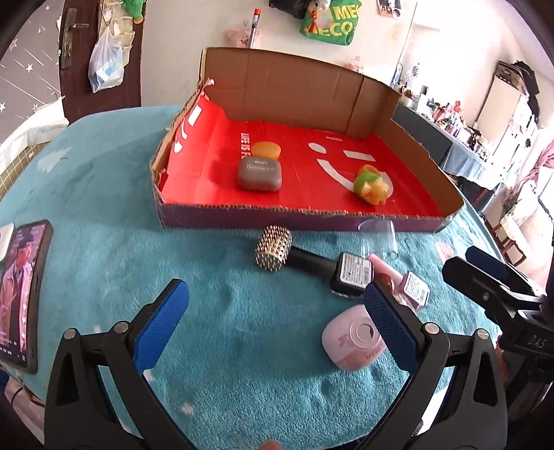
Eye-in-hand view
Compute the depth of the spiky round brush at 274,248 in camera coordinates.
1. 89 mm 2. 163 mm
2. 163 mm
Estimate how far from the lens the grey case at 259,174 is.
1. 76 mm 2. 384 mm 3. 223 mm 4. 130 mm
3. 223 mm
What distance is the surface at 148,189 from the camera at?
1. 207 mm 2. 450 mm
1. 207 mm
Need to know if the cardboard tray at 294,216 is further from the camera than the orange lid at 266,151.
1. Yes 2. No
2. No
